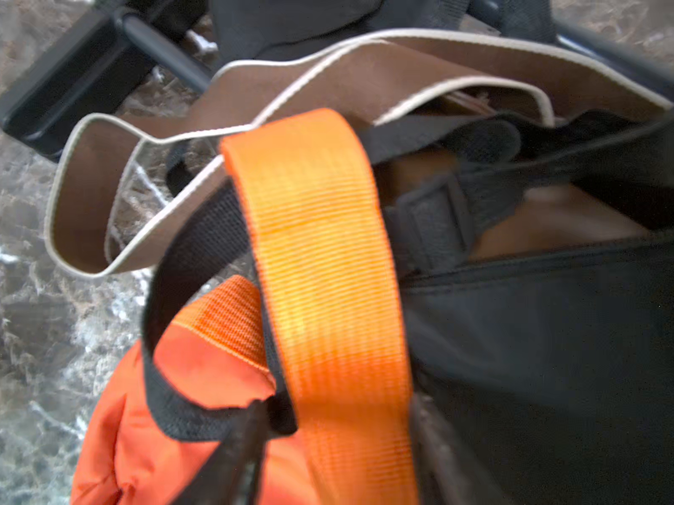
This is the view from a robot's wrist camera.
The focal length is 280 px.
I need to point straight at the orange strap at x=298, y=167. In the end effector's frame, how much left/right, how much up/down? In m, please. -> left: 0.011 m / up: 0.073 m
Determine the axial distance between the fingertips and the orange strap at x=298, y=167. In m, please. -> ~0.015 m
